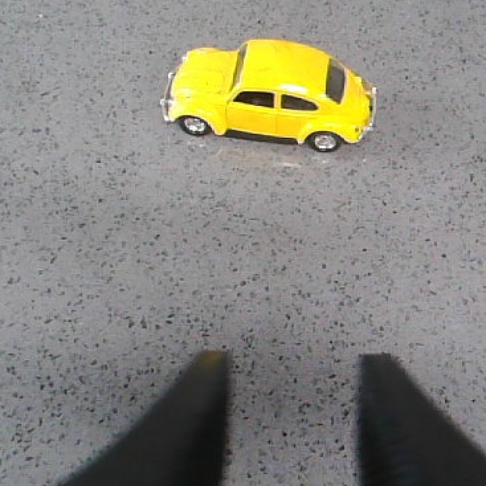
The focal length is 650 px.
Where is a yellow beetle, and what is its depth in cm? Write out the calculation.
Pixel: (269, 89)
Opposite edges: (170, 79), (375, 105)
Apparent span = √((375 − 170)² + (105 − 79)²) = 207 px
Actual span ≈ 10.8 cm
Distance = focal length × actual span ÷ apparent span = 650 × 10.8 ÷ 207 = 33.9 cm
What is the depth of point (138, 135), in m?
0.346
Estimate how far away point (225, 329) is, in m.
0.292
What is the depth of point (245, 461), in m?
0.264
